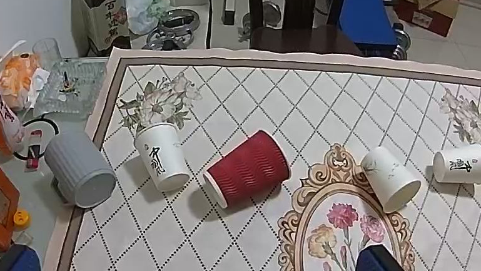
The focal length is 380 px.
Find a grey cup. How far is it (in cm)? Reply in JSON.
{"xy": [83, 174], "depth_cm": 53.7}
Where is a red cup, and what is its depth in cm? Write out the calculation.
Location: (256, 166)
Endpoints: (214, 198), (280, 149)
Size in the image = sqrt((280 - 214)^2 + (198 - 149)^2) = 82 px
True size ≈ 11.7 cm
Depth = focal length * true size / size in the image = 380 * 11.7 / 82 = 54.2 cm
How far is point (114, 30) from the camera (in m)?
1.21
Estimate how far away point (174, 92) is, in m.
0.73
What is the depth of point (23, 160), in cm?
65.9
